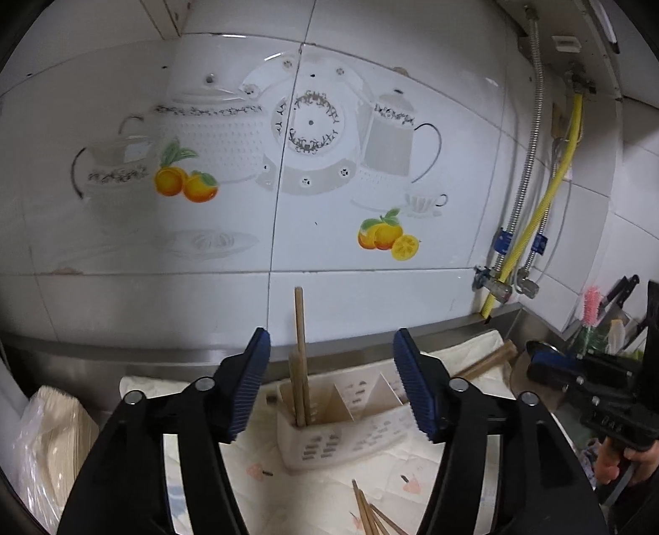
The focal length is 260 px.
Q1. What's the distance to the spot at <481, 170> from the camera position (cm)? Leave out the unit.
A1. 32.7

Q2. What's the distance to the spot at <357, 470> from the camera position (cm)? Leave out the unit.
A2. 26.7

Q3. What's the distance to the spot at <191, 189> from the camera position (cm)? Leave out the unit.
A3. 21.2

